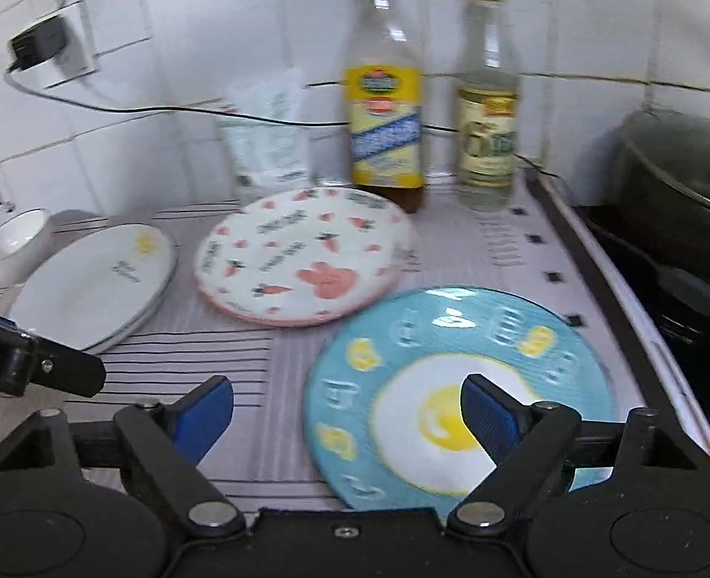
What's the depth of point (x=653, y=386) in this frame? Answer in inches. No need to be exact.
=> Around 11 in.
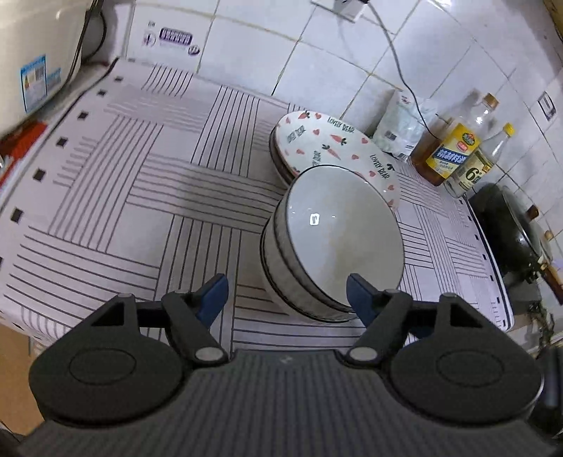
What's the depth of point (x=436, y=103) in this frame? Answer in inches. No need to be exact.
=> Around 18 in.
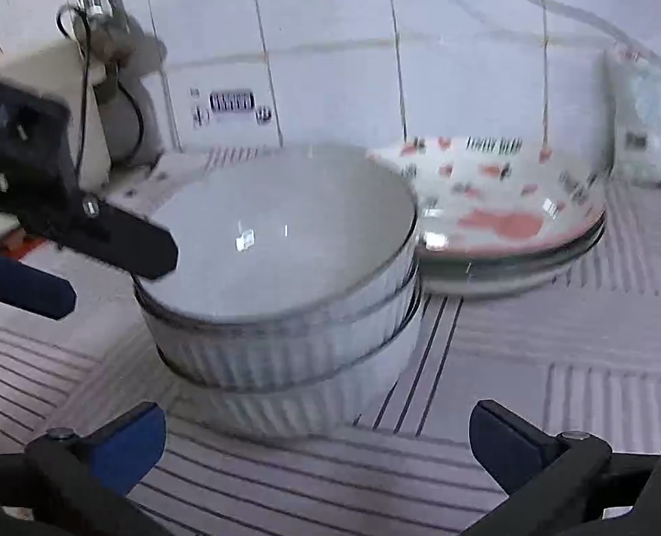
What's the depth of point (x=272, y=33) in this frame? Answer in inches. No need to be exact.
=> Around 21 in.
